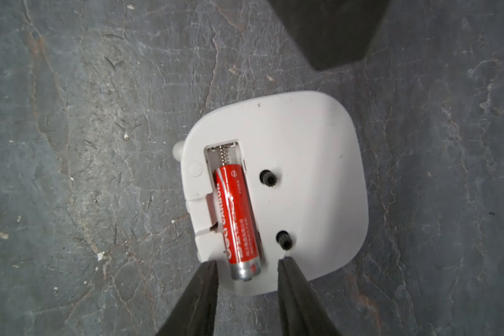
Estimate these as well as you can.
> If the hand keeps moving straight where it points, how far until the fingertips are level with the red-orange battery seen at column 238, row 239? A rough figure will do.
10 mm
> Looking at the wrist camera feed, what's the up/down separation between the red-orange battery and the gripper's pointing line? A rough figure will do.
11 mm up
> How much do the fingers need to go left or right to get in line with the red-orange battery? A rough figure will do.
5 mm to the left
